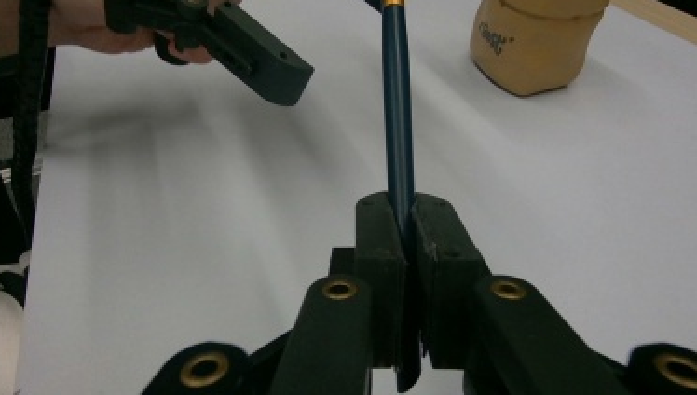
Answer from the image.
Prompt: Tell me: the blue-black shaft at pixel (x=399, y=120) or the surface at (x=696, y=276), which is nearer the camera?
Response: The blue-black shaft at pixel (x=399, y=120).

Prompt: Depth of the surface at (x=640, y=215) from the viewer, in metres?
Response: 0.208 metres.

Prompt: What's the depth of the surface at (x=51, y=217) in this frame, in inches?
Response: 8.9 inches.

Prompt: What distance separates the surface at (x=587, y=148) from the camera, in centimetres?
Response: 24.6 centimetres.

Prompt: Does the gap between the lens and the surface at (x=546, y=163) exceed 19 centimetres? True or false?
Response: True.

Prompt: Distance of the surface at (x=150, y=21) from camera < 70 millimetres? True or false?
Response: False.

